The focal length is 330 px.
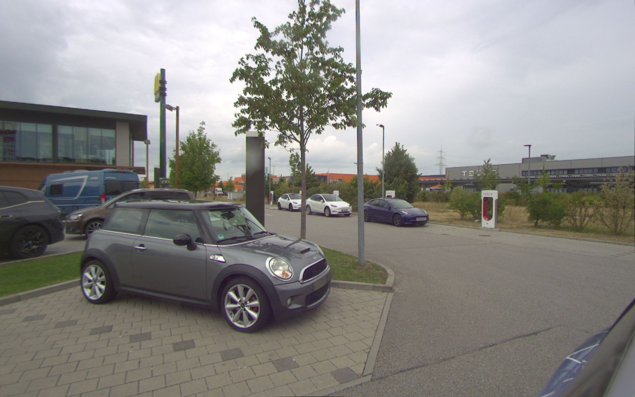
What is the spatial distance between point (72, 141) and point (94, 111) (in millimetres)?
3980

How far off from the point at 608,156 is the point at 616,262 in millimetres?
72764

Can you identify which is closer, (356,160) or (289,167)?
(356,160)

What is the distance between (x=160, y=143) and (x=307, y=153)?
165 feet

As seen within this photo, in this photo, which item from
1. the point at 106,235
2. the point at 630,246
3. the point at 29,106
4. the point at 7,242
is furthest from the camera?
the point at 29,106

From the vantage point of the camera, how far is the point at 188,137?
17395mm

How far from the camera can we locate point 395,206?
17.7 m

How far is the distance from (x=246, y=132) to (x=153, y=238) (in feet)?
16.3

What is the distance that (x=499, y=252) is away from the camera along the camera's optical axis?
9.07 meters

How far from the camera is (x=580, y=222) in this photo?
14418 mm

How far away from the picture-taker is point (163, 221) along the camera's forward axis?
219 inches

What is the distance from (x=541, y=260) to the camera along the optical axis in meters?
7.89

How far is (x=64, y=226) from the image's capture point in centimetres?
831

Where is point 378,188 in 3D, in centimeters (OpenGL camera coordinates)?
(523, 46, -2627)

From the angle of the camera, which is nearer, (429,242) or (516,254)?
(516,254)

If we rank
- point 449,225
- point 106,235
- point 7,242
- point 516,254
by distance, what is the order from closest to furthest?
point 106,235
point 7,242
point 516,254
point 449,225

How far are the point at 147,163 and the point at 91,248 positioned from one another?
2694 centimetres

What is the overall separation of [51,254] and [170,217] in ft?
13.7

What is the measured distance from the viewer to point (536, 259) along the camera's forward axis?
7964mm

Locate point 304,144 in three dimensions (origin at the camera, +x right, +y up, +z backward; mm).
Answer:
(-182, 1032, -7022)

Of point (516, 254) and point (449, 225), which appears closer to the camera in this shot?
point (516, 254)

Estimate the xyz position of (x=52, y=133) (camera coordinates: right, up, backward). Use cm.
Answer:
(-2572, 585, -3241)

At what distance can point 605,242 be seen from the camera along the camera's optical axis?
1111 centimetres
